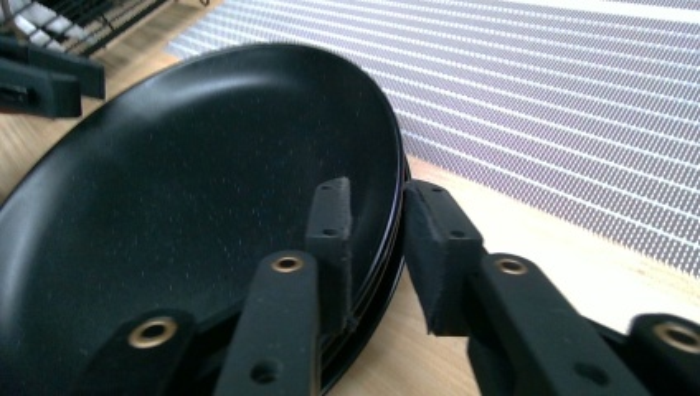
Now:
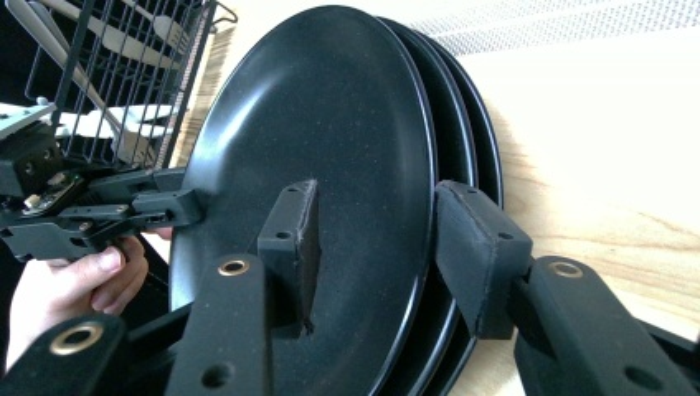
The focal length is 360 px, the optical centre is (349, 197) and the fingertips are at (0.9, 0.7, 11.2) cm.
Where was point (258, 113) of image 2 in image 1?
[217, 99]
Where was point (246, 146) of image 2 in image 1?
[186, 122]
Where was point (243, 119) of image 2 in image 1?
[197, 96]
